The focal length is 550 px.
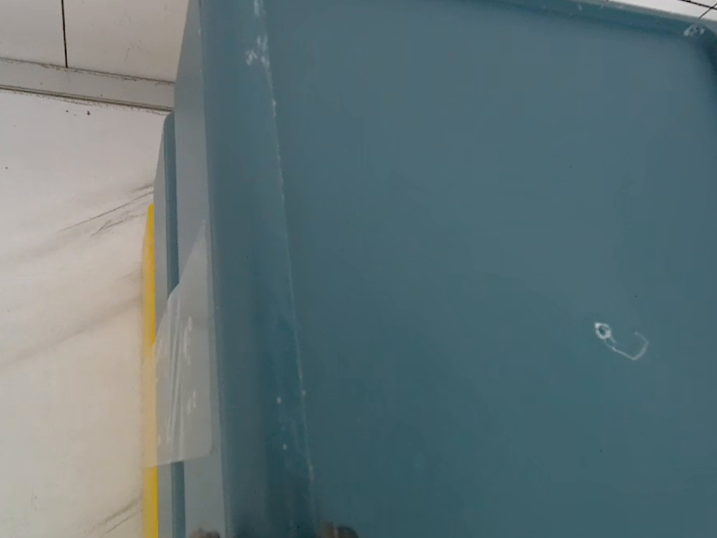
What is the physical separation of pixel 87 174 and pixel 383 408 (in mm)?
271

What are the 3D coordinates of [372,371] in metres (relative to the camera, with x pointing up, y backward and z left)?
(-0.020, -0.120, -0.002)

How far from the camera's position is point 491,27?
0.17m

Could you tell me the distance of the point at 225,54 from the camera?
0.11 m

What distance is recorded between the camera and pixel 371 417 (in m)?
0.12

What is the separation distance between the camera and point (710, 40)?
211mm

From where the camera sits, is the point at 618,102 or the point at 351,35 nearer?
the point at 351,35

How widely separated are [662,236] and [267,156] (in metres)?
0.12

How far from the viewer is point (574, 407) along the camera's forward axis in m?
0.14

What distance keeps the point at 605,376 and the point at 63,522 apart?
0.25 meters

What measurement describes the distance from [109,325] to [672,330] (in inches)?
10.13

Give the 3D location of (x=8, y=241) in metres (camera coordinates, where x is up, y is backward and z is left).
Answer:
(0.014, -0.281, 0.199)

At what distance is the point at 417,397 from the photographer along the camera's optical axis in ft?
0.40

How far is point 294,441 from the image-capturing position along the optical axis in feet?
0.31

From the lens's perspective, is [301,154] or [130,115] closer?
[301,154]

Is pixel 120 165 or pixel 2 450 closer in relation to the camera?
pixel 2 450

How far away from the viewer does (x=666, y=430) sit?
0.496 feet
